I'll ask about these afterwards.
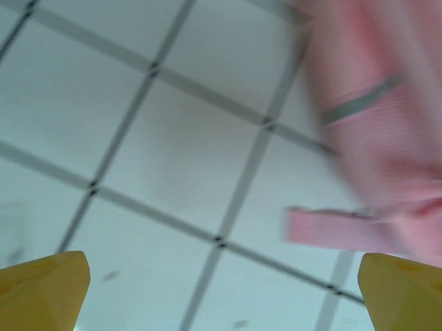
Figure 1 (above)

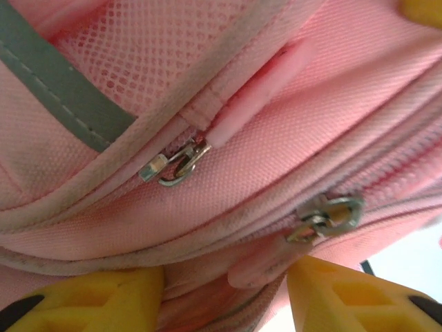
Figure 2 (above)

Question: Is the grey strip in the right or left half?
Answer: left

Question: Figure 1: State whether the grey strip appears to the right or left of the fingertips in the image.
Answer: left

